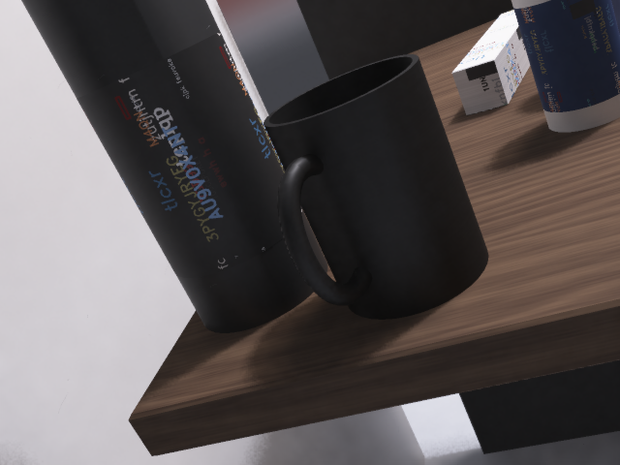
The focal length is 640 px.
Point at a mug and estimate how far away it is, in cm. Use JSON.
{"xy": [376, 193], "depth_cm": 29.0}
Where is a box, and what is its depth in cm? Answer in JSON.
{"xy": [492, 67], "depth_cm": 53.7}
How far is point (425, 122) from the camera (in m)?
0.29
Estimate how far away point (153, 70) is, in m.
0.32
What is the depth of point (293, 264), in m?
0.37
